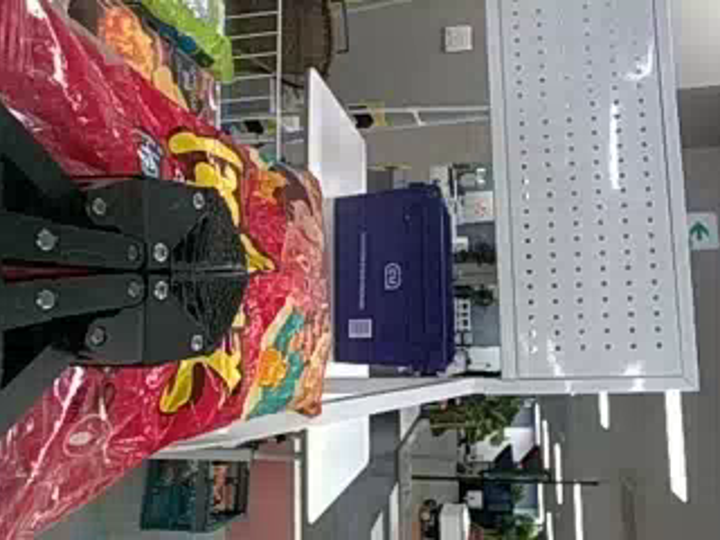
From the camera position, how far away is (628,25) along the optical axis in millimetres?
502

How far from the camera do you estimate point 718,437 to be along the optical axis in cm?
282.9

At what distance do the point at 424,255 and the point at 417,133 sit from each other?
4.091 feet

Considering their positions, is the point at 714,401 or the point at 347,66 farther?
the point at 714,401

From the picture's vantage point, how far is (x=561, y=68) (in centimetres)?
51.6

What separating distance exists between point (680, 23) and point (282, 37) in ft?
5.67

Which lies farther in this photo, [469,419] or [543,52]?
[469,419]

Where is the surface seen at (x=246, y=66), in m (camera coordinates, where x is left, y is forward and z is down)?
(0.393, 1.757, -0.716)

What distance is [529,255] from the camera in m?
0.50

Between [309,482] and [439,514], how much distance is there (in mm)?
6998

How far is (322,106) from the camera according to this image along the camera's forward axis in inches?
57.39

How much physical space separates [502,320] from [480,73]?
2.04m

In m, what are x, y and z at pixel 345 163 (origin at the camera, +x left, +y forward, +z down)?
(0.044, 1.639, -0.356)

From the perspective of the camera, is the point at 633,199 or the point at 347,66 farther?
the point at 347,66

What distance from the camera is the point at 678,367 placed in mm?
451

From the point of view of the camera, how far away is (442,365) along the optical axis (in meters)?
1.32

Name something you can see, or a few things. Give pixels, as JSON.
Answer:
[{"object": "red snack bag", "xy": [104, 428]}]

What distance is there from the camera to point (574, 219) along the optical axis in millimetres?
494
